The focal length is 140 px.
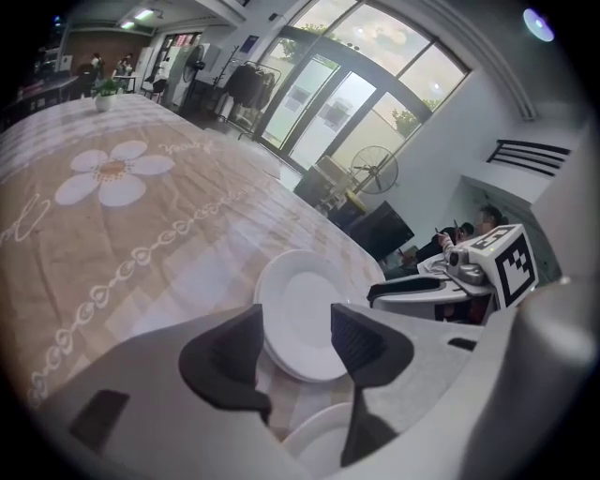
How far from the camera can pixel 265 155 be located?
2.620 m

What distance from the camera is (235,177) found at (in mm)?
239

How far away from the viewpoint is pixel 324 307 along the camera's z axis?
159 millimetres

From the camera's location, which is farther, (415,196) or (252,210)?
(415,196)

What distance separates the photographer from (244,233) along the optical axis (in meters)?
0.171

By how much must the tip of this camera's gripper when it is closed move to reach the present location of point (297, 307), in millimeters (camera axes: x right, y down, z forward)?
(-9, 24, 30)

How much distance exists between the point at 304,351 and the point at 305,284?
0.075 meters

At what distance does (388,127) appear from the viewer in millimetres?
1952

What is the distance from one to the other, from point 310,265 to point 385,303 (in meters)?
0.102

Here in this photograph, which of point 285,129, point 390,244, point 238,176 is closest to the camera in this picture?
point 238,176

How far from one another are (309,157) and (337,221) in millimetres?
1558

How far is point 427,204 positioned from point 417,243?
829 mm

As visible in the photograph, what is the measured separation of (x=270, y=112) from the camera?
243.2cm

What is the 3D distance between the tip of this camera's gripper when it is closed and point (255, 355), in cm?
5.8

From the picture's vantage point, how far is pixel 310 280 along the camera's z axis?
0.175m

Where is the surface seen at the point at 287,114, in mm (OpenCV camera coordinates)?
(-227, -2547, 2424)

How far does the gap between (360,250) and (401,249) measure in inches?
118.23

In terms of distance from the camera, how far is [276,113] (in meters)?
2.460

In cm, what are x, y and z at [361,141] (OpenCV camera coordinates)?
(120.6, -180.2, 225.4)

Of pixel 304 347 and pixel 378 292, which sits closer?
pixel 304 347

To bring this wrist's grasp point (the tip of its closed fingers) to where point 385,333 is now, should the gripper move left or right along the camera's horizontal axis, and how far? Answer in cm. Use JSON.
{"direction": "right", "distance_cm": 2.8}

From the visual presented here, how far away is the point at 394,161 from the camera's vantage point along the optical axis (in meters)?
1.900

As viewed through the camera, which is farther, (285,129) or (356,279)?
(285,129)

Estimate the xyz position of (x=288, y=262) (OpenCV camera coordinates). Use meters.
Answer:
(-0.012, 0.033, 0.166)

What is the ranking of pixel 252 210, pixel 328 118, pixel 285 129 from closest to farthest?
pixel 252 210 → pixel 328 118 → pixel 285 129

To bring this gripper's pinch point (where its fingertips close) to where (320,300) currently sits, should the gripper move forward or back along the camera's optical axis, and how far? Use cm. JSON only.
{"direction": "forward", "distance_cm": 5.3}

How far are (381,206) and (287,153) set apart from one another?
2231mm
